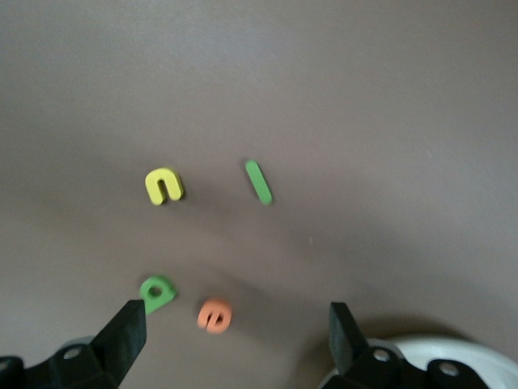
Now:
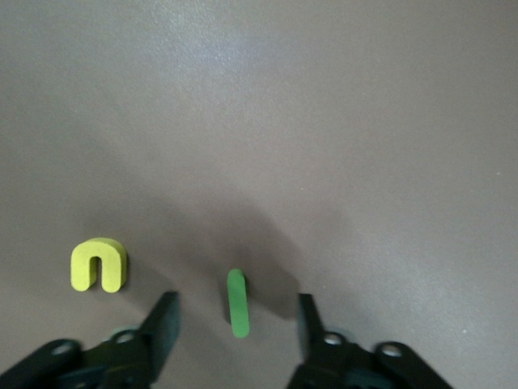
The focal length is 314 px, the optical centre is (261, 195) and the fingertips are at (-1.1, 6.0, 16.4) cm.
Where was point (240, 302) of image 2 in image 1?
[259, 178]
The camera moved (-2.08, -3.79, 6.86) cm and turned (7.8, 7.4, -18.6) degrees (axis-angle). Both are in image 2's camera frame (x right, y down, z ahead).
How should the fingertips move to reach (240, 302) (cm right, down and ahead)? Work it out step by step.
In image 1: (259, 178)
Lens distortion: small
Without the rotation = (259, 178) rotated by (-7.8, -7.4, 18.6) degrees = (217, 214)
Shift in y = 214 − 302 = -88 px
Pixels from centre = 214 − 195 = 19 px
Depth = (focal length × move down − pixels from centre × move ahead) ÷ shift = (314 × (-3.79) − 19 × 6.86) ÷ (-88) = (-1190.06 − 130.34) ÷ (-88) = -1320.4 ÷ (-88) = 15.0 cm
Right of the camera = (x − centre x) × depth ÷ focal length = (240 − 261) × 15.0 ÷ 314 = -1.0 cm
Down from the camera = (y − centre y) × depth ÷ focal length = (302 − 195) × 15.0 ÷ 314 = 5.1 cm
From the fingertips = (right, down, depth) − fingertips = (-1.0, 5.1, 15.0) − (-1.1, 6.0, 16.4) = (0.1, -0.9, -1.4) cm
Is that point where the fingertips would close? maybe
